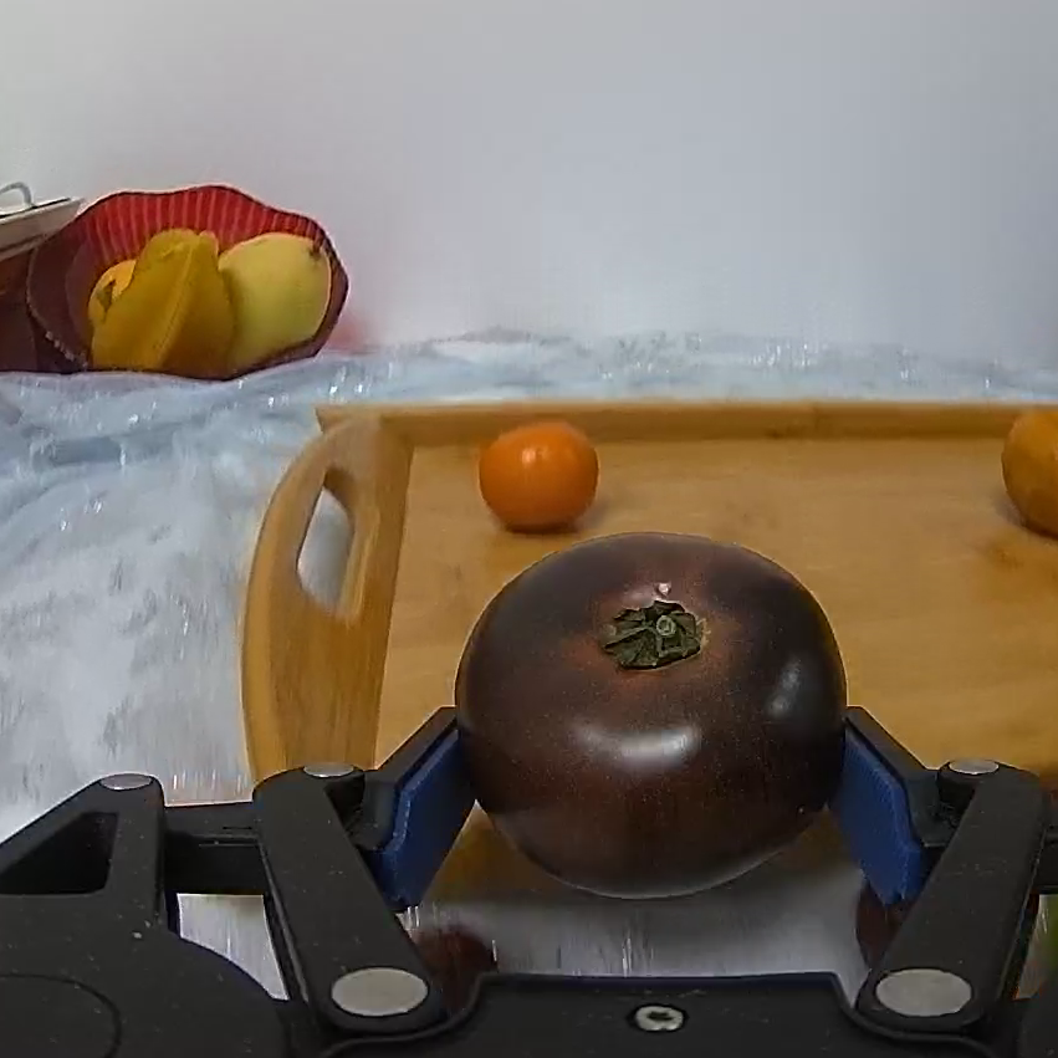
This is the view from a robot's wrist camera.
From where the picture was taken, the red bowl is about 564mm away.
The real-world width of the dark purple fruit seen at (650, 694) is close to 57mm.
The distance of the red bowl seen at (118, 223) from the small orange seen at (540, 470) is about 468mm.
